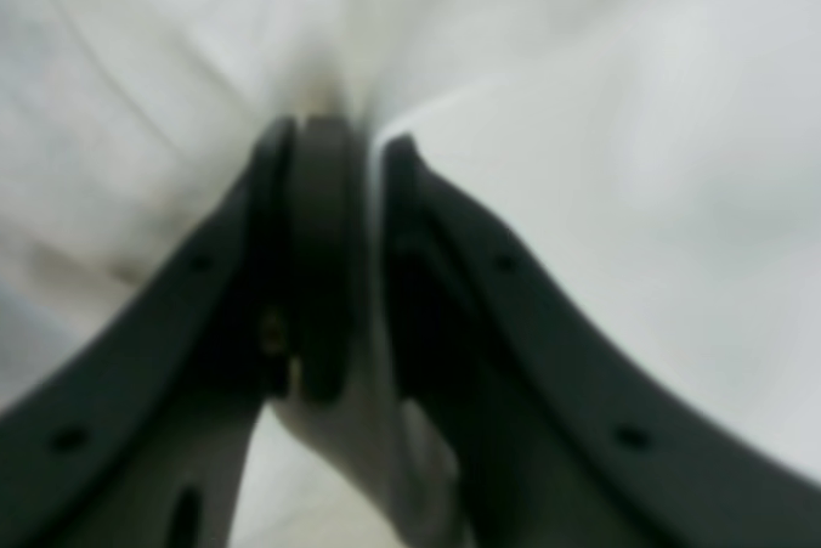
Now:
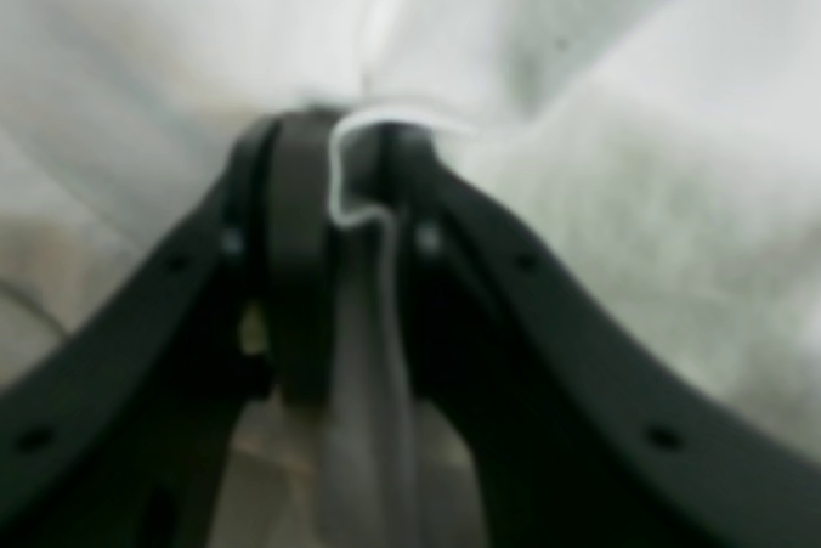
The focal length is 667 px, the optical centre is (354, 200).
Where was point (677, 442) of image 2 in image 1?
on the gripper
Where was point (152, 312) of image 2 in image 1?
on the gripper
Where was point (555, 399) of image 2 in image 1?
on the gripper
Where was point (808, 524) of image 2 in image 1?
on the gripper
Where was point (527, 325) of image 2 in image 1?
on the gripper
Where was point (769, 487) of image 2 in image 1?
on the gripper
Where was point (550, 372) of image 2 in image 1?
on the gripper
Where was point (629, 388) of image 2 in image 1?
on the gripper
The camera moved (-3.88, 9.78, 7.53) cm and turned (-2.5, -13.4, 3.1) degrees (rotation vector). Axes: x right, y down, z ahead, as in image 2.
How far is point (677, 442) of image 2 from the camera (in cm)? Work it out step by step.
In image 1: it moves with the camera, so can't triangulate
Estimated depth ≈ 5.8 cm
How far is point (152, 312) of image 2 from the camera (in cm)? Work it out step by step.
In image 1: it moves with the camera, so can't triangulate
Estimated depth ≈ 7.5 cm
